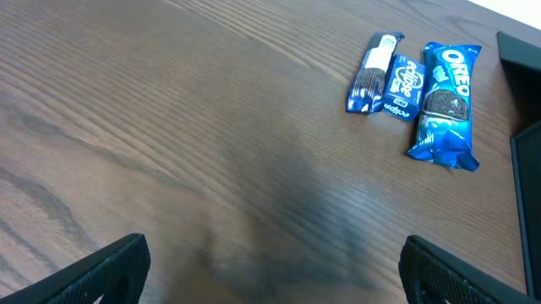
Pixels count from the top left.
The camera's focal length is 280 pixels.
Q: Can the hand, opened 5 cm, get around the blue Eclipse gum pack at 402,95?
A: yes
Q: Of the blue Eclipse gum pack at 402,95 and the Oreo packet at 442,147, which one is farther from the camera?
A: the blue Eclipse gum pack
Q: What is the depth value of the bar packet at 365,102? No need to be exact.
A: 26 cm
